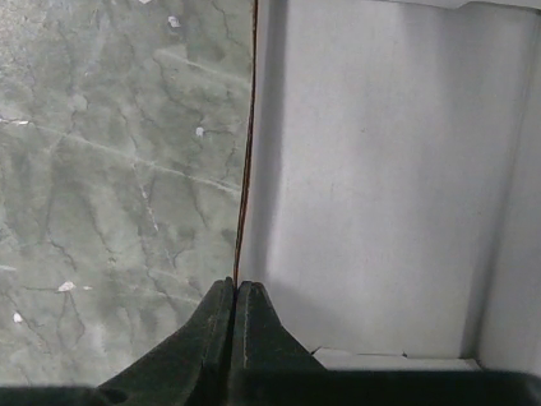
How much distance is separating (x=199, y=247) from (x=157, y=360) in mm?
71

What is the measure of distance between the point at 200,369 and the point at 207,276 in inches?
2.99

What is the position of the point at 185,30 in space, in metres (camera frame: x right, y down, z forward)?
(-0.022, -0.045, 0.145)

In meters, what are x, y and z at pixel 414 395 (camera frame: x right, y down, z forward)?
(0.009, 0.012, 0.033)

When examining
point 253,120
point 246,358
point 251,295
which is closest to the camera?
point 246,358

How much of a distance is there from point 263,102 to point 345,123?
2.3 cm

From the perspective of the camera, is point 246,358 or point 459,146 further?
point 459,146

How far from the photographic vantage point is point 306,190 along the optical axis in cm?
15.6

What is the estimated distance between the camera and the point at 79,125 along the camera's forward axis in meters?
0.148

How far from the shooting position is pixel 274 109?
15.1 centimetres

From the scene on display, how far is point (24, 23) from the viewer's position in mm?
141

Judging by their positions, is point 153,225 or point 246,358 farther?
point 153,225

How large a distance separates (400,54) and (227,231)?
0.067 metres

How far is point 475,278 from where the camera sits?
165 mm

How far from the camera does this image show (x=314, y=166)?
15.5cm

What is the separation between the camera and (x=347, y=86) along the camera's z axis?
15.1 centimetres

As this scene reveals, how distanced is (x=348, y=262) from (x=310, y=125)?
4.1 centimetres

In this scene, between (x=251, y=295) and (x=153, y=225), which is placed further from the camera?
(x=153, y=225)

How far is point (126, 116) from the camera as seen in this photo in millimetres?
149

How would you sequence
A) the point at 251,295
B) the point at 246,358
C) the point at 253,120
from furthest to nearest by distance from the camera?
the point at 253,120, the point at 251,295, the point at 246,358

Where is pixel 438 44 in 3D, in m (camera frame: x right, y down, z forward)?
(0.045, -0.042, 0.150)

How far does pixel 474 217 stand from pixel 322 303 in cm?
5.0

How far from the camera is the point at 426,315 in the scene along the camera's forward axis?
166mm
